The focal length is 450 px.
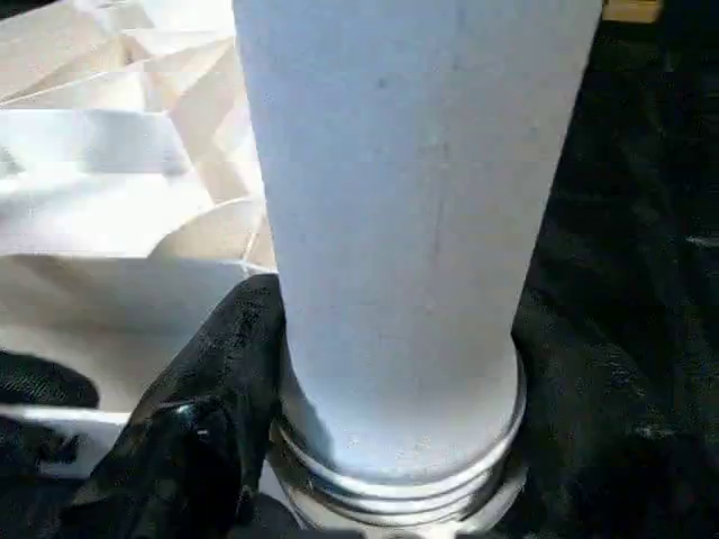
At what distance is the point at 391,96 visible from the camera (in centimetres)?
4.9

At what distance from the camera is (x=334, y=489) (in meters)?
0.08

